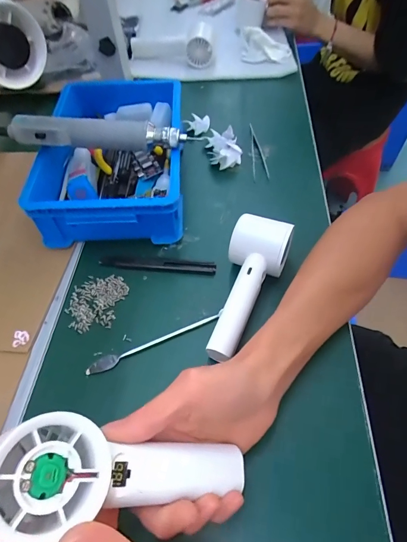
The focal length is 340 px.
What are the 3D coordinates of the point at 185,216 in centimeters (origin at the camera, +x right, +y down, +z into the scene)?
(-2.2, -7.0, 43.0)

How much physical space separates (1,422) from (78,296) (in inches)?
5.24

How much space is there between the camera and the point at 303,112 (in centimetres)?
60.6

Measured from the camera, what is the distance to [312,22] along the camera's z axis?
68.0 centimetres

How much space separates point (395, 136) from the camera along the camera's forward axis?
1352 mm

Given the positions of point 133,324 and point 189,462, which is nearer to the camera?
point 189,462

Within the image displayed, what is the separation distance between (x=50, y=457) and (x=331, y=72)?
954mm

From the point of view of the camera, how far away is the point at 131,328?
34.5cm

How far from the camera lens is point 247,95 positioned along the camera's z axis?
0.610 meters

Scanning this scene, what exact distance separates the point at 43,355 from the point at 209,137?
36.6cm

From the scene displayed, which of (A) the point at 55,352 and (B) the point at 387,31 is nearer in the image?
(A) the point at 55,352

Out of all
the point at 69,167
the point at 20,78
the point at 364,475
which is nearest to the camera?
the point at 20,78

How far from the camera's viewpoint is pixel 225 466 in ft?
0.760

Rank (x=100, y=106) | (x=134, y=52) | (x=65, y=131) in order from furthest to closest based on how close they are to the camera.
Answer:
1. (x=134, y=52)
2. (x=100, y=106)
3. (x=65, y=131)

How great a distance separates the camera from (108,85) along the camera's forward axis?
0.485 metres

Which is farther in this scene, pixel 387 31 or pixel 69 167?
pixel 387 31

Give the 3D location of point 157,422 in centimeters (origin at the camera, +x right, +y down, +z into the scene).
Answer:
(-2.8, 9.4, 21.1)

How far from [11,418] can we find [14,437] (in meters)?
0.165

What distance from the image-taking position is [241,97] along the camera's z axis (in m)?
0.612

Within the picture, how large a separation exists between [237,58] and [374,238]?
503 millimetres

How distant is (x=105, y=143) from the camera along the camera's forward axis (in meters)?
0.393

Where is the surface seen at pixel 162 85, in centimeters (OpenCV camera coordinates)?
(-6.0, -26.9, 49.3)

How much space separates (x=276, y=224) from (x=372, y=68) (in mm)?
644
